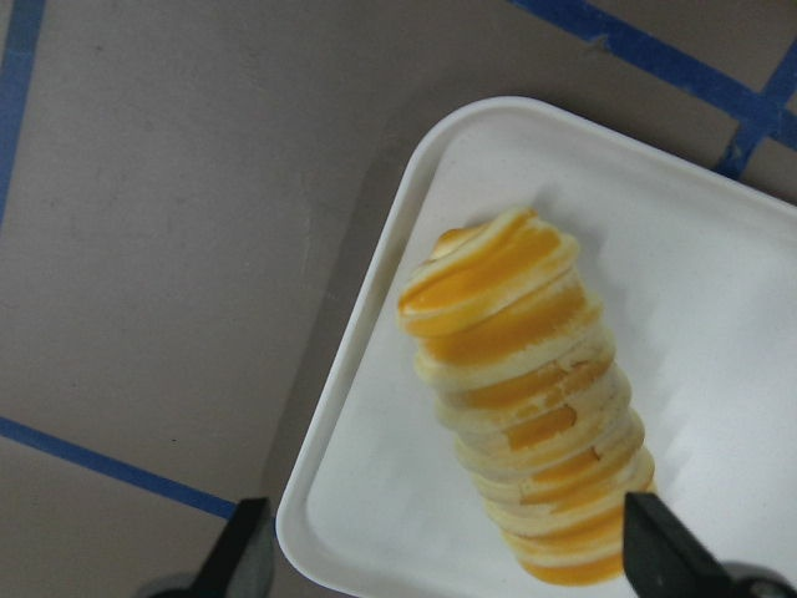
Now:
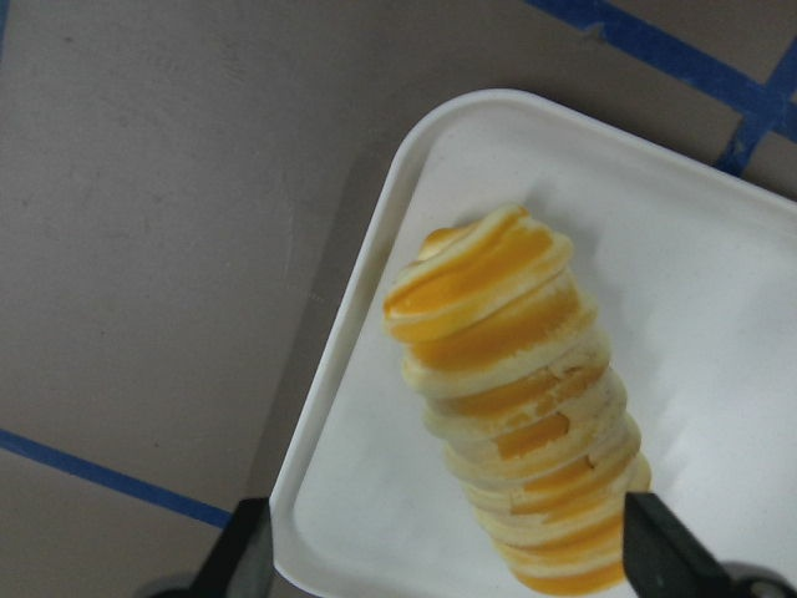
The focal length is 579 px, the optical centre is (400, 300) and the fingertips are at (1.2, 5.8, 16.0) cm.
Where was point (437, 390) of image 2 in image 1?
[449, 383]
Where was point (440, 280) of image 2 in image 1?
[452, 278]
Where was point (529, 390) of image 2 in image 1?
[538, 383]
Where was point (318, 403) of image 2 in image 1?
[332, 398]
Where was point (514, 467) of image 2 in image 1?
[523, 458]
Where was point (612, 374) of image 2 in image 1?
[616, 369]
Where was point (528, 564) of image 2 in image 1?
[536, 554]
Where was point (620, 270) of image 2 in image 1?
[624, 269]
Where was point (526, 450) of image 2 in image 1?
[535, 441]
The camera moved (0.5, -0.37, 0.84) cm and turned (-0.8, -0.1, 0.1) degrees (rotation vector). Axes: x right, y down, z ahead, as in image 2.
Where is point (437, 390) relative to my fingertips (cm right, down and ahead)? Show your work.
In image 1: (449, 383)
Lens distortion: small
With the camera's turn undone = (449, 383) rotated by (0.8, 0.1, -0.1) degrees = (450, 375)
Parallax in y = 375 - 390 = -15 px
Pixels from centre = 375 - 300 = 75 px
Depth = (focal length * move down - pixels from centre * move ahead) / parallax = (579 * (-0.37) - 75 * 0.84) / (-15) = (-214.23 - 63) / (-15) = -277.23 / (-15) = 18.5 cm
Right of the camera = (x - centre x) * depth / focal length = (437 - 400) * 18.5 / 579 = 1.2 cm
Down from the camera = (y - centre y) * depth / focal length = (390 - 300) * 18.5 / 579 = 2.9 cm
From the fingertips = (right, down, depth) - fingertips = (1.2, 2.9, 18.5) - (1.2, 5.8, 16.0) = (0.0, -2.9, 2.5) cm
If I closed now, would that point be between the fingertips? no
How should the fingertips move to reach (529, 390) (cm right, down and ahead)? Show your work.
In image 1: (538, 383)
Lens distortion: small
With the camera's turn undone = (538, 383) rotated by (0.8, 0.1, -0.1) degrees = (539, 375)
Parallax in y = 375 - 390 = -15 px
Pixels from centre = 375 - 300 = 75 px
Depth = (focal length * move down - pixels from centre * move ahead) / parallax = (579 * (-0.37) - 75 * 0.84) / (-15) = (-214.23 - 63) / (-15) = -277.23 / (-15) = 18.5 cm
Right of the camera = (x - centre x) * depth / focal length = (529 - 400) * 18.5 / 579 = 4.1 cm
Down from the camera = (y - centre y) * depth / focal length = (390 - 300) * 18.5 / 579 = 2.9 cm
From the fingertips = (right, down, depth) - fingertips = (4.1, 2.9, 18.5) - (1.2, 5.8, 16.0) = (2.9, -2.9, 2.5) cm
If I closed now, would that point be between the fingertips? no
